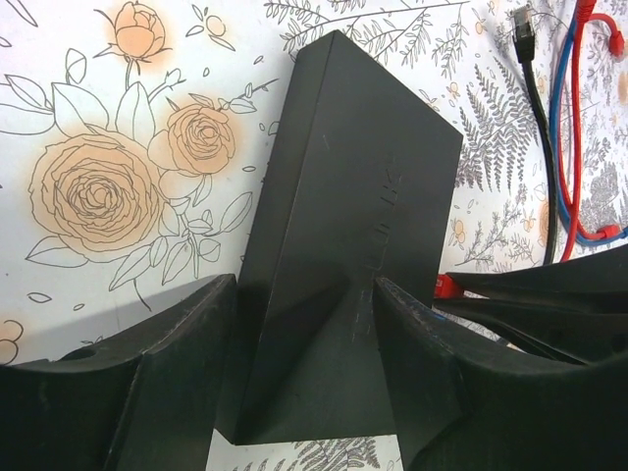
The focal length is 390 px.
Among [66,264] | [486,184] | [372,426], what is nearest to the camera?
[66,264]

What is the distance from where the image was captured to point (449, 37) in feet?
0.791

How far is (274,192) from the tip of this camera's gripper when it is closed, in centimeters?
3.8

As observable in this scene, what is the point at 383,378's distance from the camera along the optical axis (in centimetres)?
17.2

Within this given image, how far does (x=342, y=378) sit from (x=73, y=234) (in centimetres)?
11.2

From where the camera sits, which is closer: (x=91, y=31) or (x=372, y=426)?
(x=91, y=31)

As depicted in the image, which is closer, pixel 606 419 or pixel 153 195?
pixel 606 419

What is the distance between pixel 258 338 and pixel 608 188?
513 millimetres

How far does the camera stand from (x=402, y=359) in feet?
0.340

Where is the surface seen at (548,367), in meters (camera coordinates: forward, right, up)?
(0.064, 0.040, -0.021)

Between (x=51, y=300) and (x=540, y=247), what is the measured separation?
36.3cm

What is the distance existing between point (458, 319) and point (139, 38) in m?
0.239

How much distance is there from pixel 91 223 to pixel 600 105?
52.3 cm

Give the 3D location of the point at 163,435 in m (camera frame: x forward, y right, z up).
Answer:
(0.078, -0.029, -0.040)

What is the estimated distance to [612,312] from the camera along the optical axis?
15.4cm

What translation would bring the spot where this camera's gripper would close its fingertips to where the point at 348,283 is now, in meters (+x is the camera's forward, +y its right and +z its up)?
(0.007, 0.019, 0.000)

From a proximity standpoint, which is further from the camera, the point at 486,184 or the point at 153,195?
the point at 486,184

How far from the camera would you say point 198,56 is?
14.2 centimetres

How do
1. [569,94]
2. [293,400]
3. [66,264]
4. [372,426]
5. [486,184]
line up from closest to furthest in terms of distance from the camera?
[66,264]
[293,400]
[372,426]
[486,184]
[569,94]

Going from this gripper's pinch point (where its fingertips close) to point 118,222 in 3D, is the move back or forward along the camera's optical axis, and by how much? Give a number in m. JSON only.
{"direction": "back", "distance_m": 0.022}

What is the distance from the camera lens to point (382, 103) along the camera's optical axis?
164 mm

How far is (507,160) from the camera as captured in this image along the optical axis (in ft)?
0.967

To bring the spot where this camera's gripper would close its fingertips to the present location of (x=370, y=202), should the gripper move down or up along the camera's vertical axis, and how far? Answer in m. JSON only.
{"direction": "up", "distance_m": 0.033}

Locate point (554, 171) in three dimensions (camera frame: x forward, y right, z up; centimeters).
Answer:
(34.1, 22.3, 6.1)

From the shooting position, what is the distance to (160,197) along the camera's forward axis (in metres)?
0.135

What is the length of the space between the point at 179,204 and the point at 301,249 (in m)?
0.047

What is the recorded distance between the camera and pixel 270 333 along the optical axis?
0.134m
